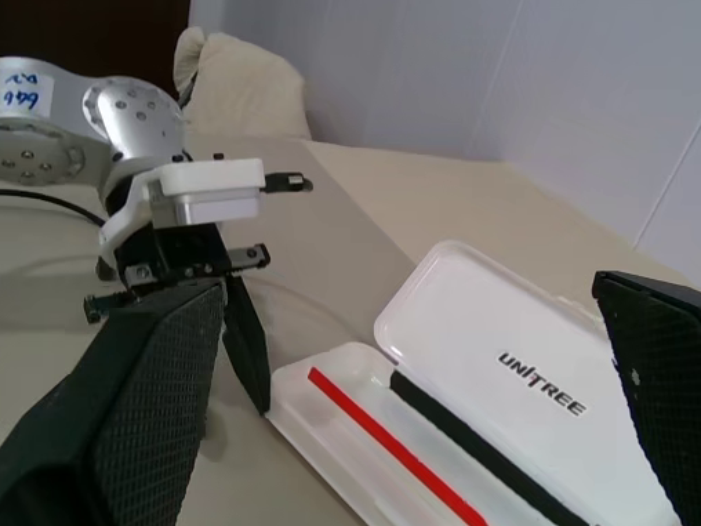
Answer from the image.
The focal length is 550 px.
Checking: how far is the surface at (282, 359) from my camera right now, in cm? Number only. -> 36.6
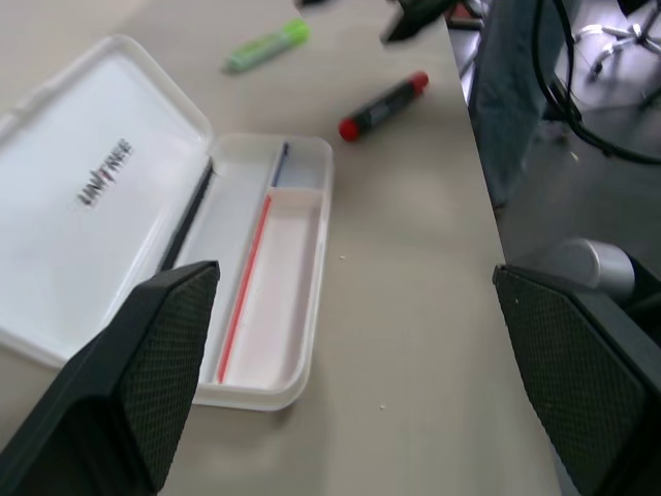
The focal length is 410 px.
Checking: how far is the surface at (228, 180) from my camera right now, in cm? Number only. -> 26.2
